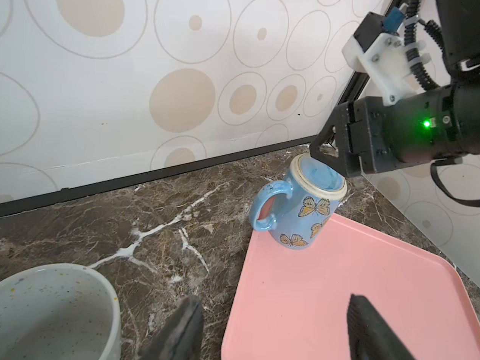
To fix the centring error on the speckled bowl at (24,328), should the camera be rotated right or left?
left
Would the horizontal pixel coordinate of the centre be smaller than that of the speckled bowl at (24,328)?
no
